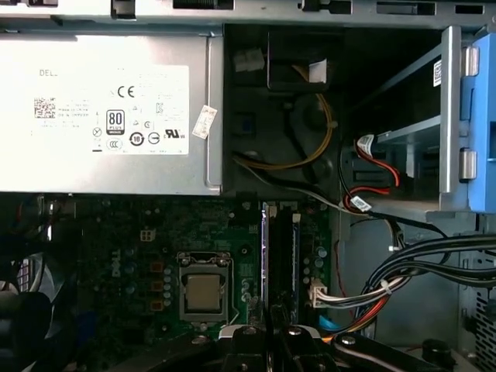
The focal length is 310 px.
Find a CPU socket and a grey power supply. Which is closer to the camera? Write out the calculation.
CPU socket: at (204, 270), depth ≈ 28.5 cm
Grey power supply: at (105, 114), depth ≈ 14.6 cm
Comparison: 14.6 < 28.5
Closer: grey power supply
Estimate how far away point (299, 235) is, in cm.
28.8
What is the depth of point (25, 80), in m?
0.145
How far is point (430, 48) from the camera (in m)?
0.165
